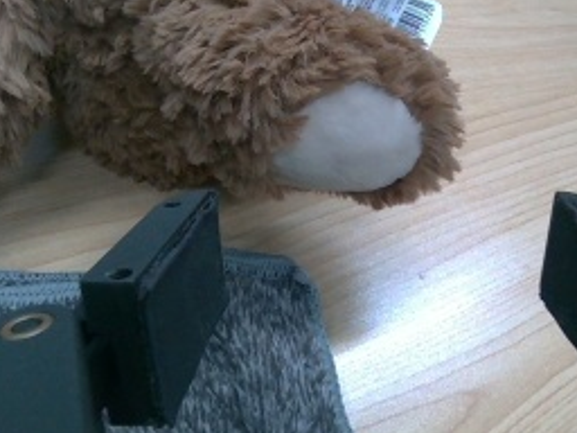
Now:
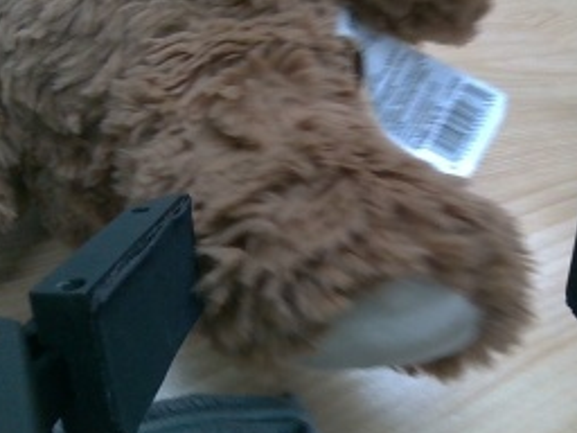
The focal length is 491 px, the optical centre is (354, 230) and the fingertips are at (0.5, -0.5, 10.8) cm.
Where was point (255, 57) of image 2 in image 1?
out of view
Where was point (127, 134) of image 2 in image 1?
[145, 10]
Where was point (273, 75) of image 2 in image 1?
out of view
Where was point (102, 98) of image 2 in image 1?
out of view
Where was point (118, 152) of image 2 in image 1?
[136, 29]
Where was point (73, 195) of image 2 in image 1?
[96, 82]
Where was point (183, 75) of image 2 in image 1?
out of view
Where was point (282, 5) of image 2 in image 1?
out of view
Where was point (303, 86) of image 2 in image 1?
out of view
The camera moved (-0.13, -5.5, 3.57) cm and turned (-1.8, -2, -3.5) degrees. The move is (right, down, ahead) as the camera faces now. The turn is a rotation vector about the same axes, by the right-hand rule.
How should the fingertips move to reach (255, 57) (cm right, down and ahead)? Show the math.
Match in image 1: out of view, so can't triangulate
Estimated depth: about 12.2 cm
Right of the camera = (x - centre x) * depth / focal length = (255 - 354) * 12.2 / 491 = -2.5 cm
Down from the camera = (y - centre y) * depth / focal length = (57 - 230) * 12.2 / 491 = -4.3 cm
From the fingertips = (right, down, depth) - fingertips = (-2.5, -4.3, 12.2) - (0.5, -0.5, 10.8) = (-3.0, -3.8, 1.4) cm
Between the fingers? no
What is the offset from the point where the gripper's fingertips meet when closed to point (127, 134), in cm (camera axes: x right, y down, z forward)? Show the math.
Match in image 1: (145, 10)
Lens distortion: small
Without the rotation = (145, 10) rotated by (1.8, 2, 3.5) degrees = (176, -18)
Disparity in y = -18 - 134 = -152 px
Pixels from centre = -18 - 230 = -248 px
Depth = (focal length * move down - pixels from centre * move ahead) / disparity = (491 * (-5.5) - (-248) * 3.57) / (-152) = (-2700.5 - (-885.36)) / (-152) = -1815.14 / (-152) = 11.9 cm
Right of the camera = (x - centre x) * depth / focal length = (127 - 354) * 11.9 / 491 = -5.5 cm
Down from the camera = (y - centre y) * depth / focal length = (134 - 230) * 11.9 / 491 = -2.3 cm
From the fingertips = (right, down, depth) - fingertips = (-5.5, -2.3, 11.9) - (0.5, -0.5, 10.8) = (-6.0, -1.8, 1.1) cm
Between the fingers? no
